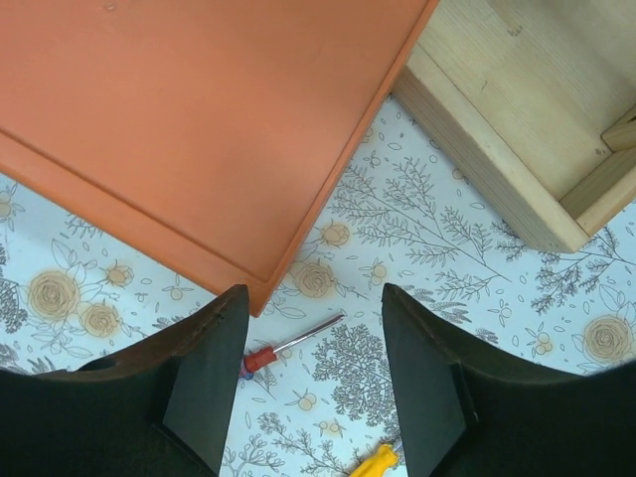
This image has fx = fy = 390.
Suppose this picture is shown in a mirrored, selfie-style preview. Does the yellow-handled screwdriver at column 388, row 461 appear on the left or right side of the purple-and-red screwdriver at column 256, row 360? left
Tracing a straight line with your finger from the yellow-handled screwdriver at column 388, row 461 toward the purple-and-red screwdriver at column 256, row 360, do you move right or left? left
